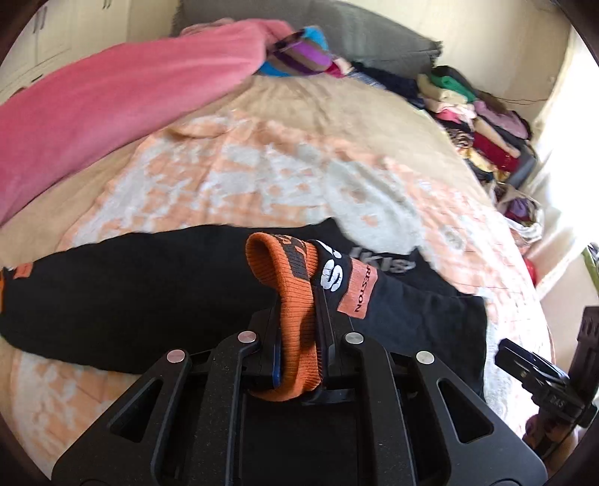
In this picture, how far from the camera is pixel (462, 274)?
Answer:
roughly 33.3 cm
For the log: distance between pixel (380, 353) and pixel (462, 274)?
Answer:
roughly 37.8 cm
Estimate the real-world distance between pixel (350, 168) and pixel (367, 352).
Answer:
roughly 38.8 cm
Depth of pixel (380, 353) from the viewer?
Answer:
roughly 6.6 cm
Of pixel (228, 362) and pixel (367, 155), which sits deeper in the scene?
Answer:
pixel (367, 155)
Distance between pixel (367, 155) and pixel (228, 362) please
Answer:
roughly 51.2 cm
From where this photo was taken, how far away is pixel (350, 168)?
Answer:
roughly 40.8 cm
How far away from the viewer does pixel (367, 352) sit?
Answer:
roughly 6.7 cm
